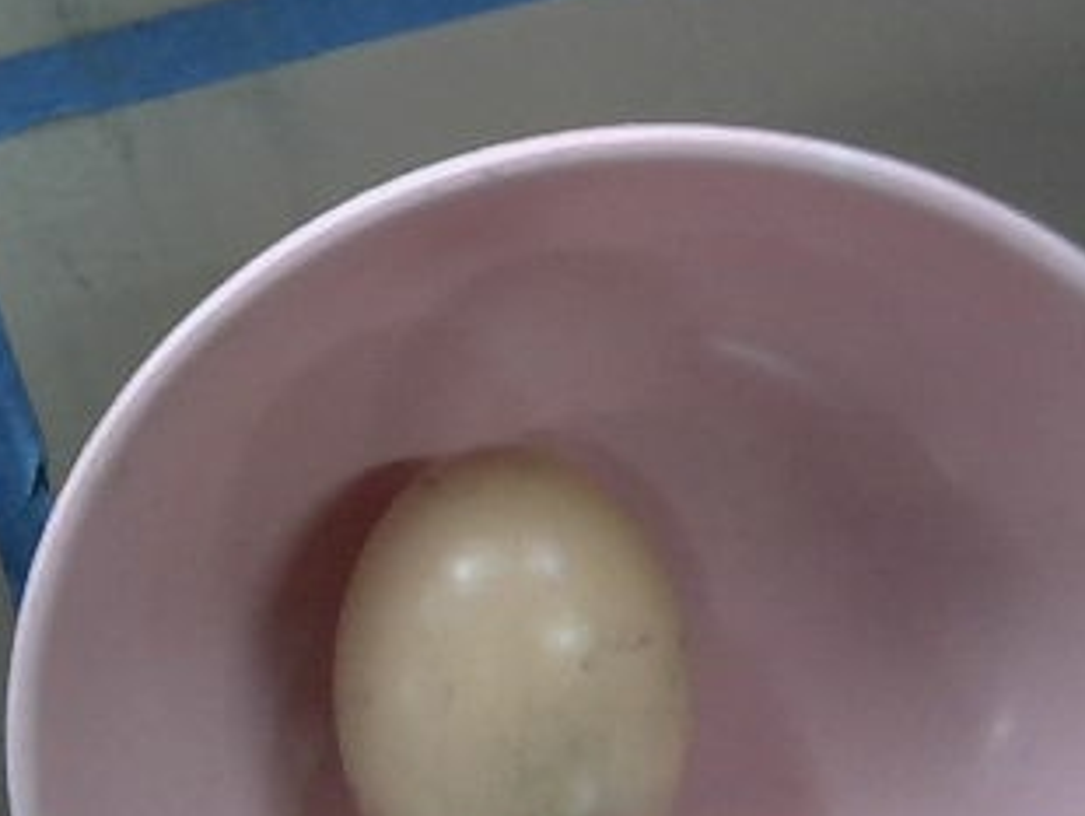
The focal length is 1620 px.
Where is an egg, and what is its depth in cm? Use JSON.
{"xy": [509, 642], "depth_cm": 18.5}
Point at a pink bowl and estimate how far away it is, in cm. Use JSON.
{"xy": [1016, 607], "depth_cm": 19.3}
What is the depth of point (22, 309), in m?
0.218
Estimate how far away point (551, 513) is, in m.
0.190
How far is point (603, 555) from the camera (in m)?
0.189
